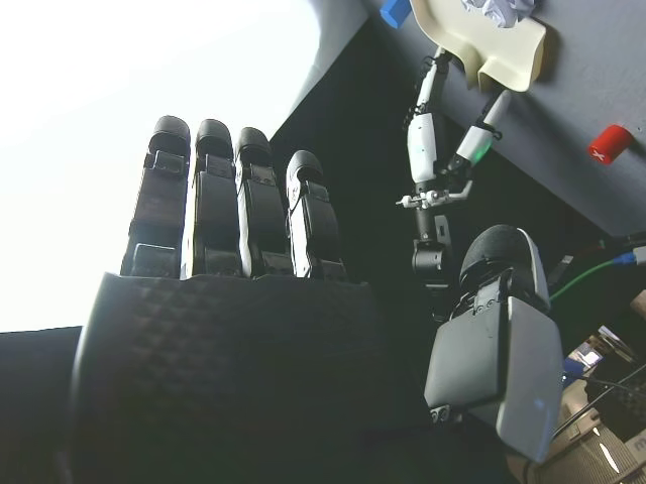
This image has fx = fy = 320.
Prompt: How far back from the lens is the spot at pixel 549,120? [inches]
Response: I'd estimate 17.6 inches.

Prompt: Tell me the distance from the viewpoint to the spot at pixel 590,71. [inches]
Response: I'd estimate 11.9 inches.

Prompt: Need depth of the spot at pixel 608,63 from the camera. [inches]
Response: It's roughly 10.9 inches from the lens.

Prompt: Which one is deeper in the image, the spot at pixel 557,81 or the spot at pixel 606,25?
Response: The spot at pixel 557,81 is the more distant one.

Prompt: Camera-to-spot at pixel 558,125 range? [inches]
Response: Somewhere near 17.3 inches.

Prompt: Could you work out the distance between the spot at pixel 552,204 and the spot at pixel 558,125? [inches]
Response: It's about 13.2 inches.

